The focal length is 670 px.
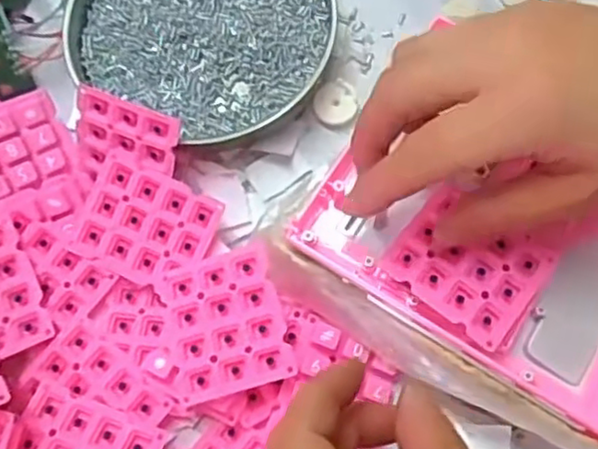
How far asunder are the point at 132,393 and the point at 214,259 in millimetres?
68

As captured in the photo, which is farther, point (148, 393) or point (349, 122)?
point (349, 122)

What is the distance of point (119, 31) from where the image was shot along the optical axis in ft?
1.176

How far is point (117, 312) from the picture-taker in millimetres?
323

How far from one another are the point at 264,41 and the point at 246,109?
37 millimetres

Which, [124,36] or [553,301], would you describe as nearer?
[553,301]

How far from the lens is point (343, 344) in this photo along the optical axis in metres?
0.301

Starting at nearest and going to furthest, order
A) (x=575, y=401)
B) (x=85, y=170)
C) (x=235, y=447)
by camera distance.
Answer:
(x=575, y=401) → (x=235, y=447) → (x=85, y=170)

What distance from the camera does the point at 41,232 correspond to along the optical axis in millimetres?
323

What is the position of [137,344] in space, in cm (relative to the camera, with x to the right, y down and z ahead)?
(-7.3, 5.5, 31.6)

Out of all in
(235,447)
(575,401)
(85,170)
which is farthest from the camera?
(85,170)

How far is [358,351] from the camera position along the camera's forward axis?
0.299 metres

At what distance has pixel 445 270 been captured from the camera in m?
0.277

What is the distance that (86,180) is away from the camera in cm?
34.1

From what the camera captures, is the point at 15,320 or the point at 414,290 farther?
the point at 15,320

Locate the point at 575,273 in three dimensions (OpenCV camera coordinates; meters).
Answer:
(0.124, 0.022, 0.288)

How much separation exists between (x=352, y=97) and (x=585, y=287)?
0.488 feet

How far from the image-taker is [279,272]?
0.298m

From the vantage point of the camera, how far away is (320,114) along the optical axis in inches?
13.71

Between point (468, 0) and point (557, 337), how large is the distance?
0.619 feet

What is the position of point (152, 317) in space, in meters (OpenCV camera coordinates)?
(-0.067, 0.043, 0.320)

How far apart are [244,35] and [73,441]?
0.209 m

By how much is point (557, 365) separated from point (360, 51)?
19.2 centimetres
